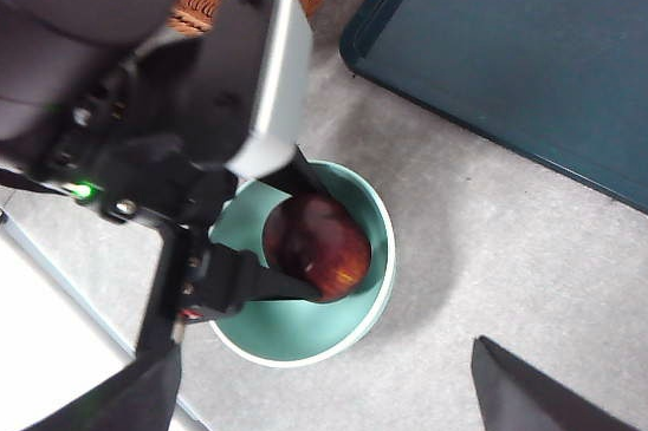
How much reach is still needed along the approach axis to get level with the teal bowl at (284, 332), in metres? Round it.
~0.17 m.
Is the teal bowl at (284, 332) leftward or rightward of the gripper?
Left.
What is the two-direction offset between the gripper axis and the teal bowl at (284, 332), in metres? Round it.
Left by 0.03 m and down by 0.10 m.
